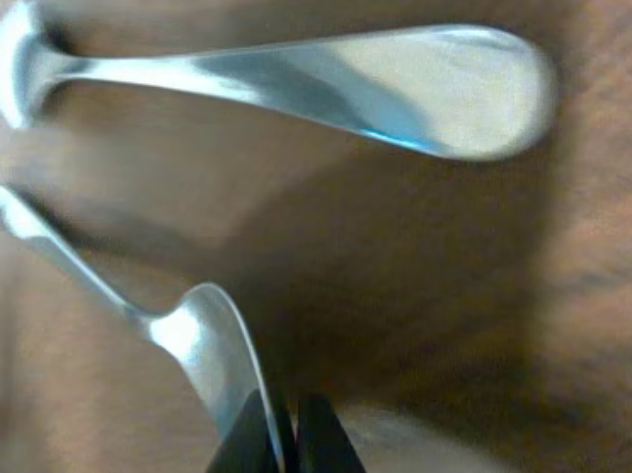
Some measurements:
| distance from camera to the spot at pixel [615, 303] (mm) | 76 |
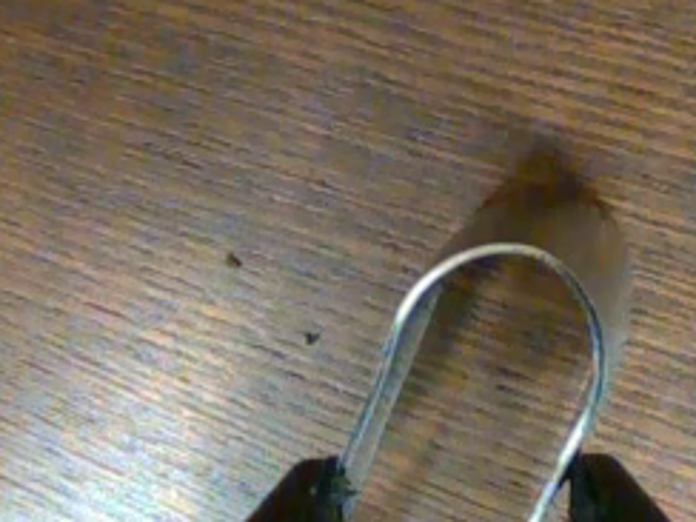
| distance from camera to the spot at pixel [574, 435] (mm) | 106 |
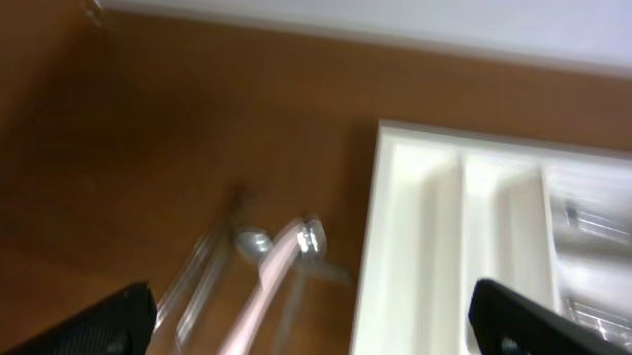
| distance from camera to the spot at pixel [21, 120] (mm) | 478 |
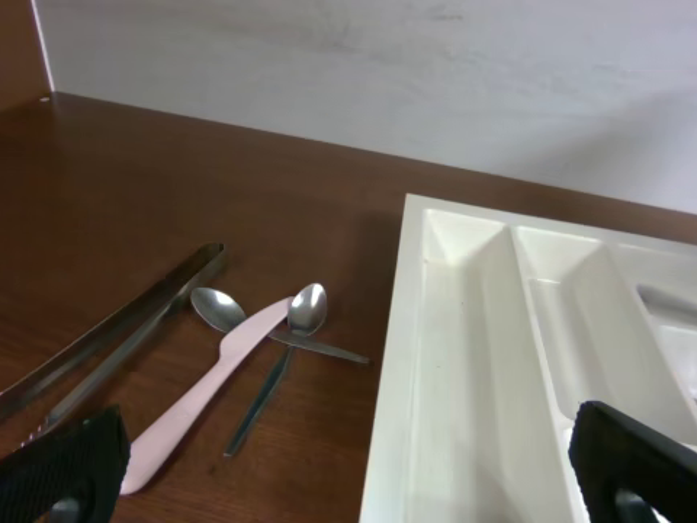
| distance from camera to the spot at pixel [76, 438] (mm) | 79 |
